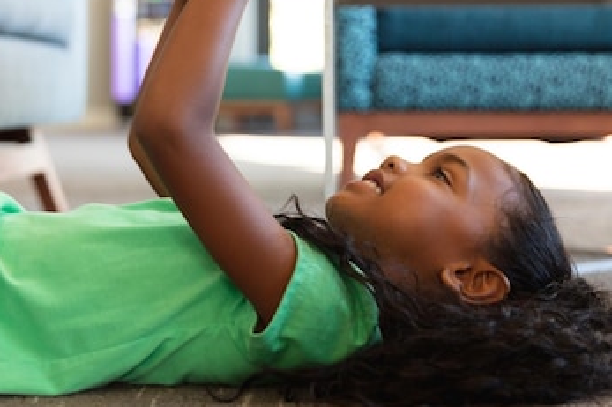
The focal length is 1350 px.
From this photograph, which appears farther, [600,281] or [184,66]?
[600,281]

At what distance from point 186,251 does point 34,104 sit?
1.33 metres

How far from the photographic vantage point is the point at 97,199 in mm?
2825

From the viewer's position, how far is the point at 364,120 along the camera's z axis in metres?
2.77

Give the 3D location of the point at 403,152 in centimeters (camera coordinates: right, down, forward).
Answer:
(35, -18, 488)

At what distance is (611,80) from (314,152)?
7.67 feet

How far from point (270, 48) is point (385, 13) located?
531 cm

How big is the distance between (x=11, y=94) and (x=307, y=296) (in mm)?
1277

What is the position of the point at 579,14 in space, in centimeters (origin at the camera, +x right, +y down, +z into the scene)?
(57, -40, 282)

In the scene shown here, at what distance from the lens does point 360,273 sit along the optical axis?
980mm

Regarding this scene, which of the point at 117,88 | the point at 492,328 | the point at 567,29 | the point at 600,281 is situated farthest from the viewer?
the point at 117,88

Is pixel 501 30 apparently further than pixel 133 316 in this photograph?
Yes

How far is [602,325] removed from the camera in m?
1.01

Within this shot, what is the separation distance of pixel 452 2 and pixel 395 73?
0.35 meters

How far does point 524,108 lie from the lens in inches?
110

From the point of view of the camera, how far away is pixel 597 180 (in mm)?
3619

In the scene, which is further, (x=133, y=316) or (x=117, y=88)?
(x=117, y=88)

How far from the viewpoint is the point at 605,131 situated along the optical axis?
2.78m

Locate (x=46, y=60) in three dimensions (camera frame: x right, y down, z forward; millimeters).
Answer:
(-463, -255, 2400)

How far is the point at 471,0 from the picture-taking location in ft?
7.92

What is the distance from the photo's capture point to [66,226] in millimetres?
1058

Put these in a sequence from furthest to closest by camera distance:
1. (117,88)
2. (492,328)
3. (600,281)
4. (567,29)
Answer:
1. (117,88)
2. (567,29)
3. (600,281)
4. (492,328)

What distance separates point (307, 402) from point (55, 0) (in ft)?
5.32
